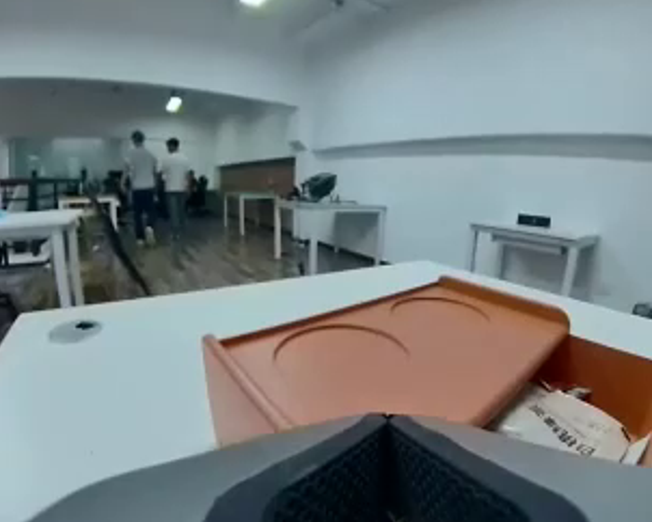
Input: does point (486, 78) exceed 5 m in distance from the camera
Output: No.
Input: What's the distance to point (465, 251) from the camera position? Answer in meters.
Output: 2.80 m.
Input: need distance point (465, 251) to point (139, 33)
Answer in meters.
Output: 4.28 m.
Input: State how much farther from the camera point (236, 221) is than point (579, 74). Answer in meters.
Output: 4.46 m.
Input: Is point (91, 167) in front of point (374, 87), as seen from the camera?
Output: No.
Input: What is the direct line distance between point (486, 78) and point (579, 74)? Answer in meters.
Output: 0.78 m.
